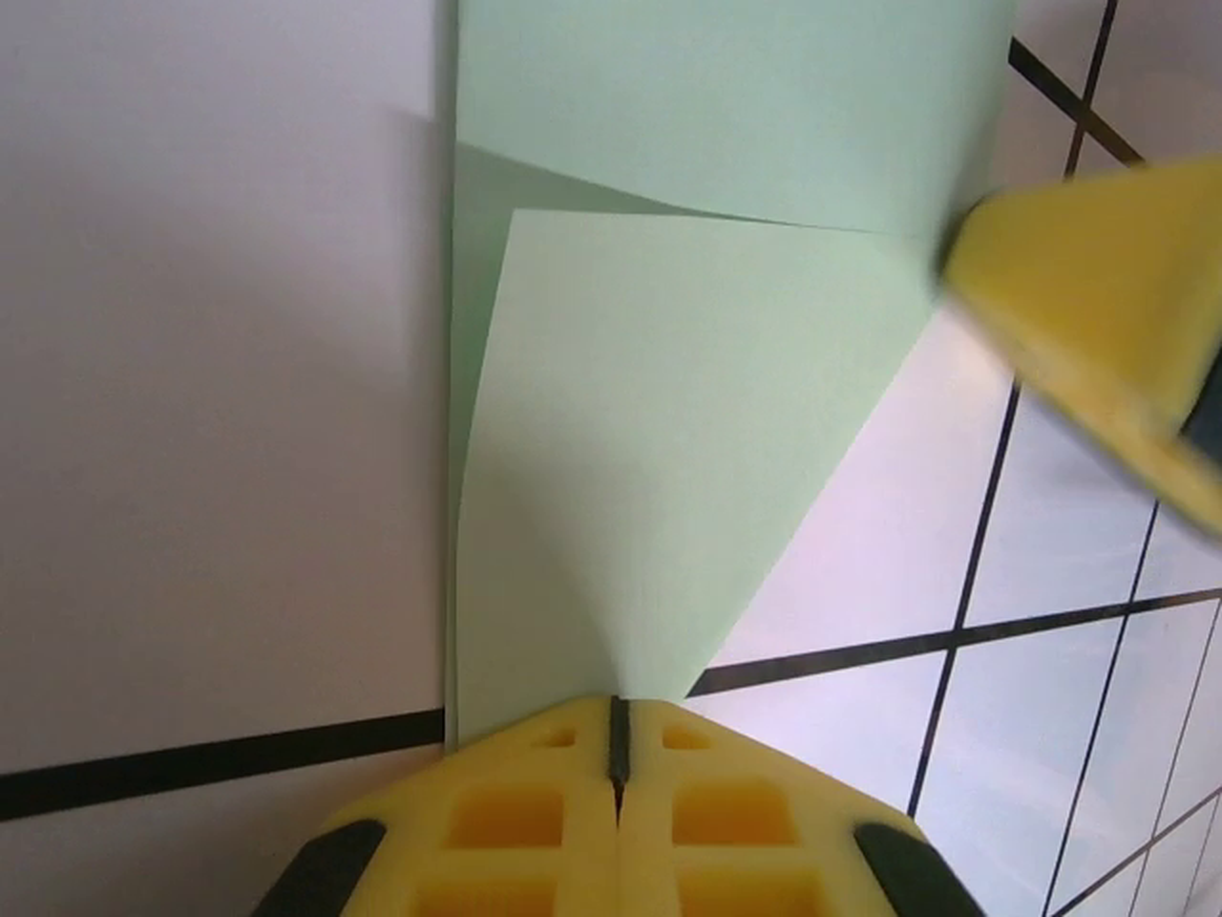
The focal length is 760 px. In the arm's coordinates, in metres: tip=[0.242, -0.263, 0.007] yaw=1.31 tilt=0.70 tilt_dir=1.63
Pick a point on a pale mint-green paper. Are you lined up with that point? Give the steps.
Pale mint-green paper: pixel (684, 367)
Where the gripper would land if it went straight down: (607, 729)
Error right in the image ≈ 0.011 m
Error up in the image ≈ 0.044 m
Image right, in the arm's axes = (cos(yaw), sin(yaw)) = (cos(1.31), sin(1.31)) = (0.258, 0.966)
Image up, in the arm's axes = (-sin(yaw), cos(yaw)) = (-0.966, 0.258)
Move = error right × image right + error up × image up = 0.011 × (0.258, 0.966) + 0.044 × (-0.966, 0.258) = (-0.040, 0.022) m
New position = tip + move = (0.242, -0.263) + (-0.040, 0.022) = (0.202, -0.241) m
Distance to move = √((-0.040)² + 0.022²) = 0.046 m
Lined up (within 0.02 m)? 0.046 ≥ 0.02, so no
